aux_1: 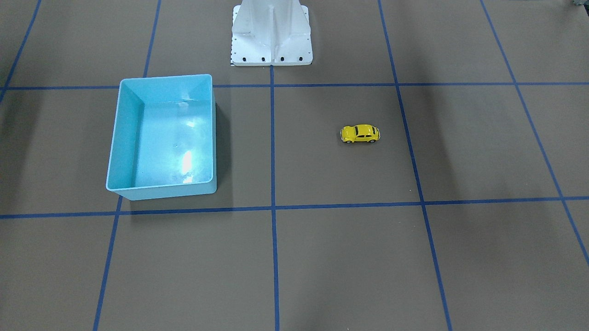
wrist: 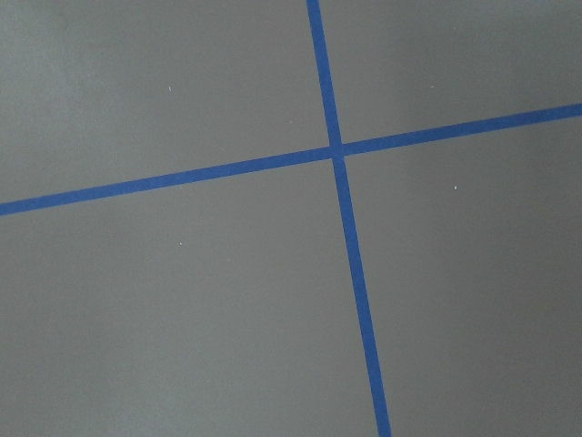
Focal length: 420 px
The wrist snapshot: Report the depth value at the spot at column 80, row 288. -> Roughly 36 cm.
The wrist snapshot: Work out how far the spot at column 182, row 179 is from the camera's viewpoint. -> I'd estimate 35 cm.
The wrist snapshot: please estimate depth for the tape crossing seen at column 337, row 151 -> Roughly 35 cm from the viewpoint.
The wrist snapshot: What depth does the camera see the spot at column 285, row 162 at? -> Approximately 35 cm.
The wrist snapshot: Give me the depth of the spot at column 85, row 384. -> 36 cm, roughly.
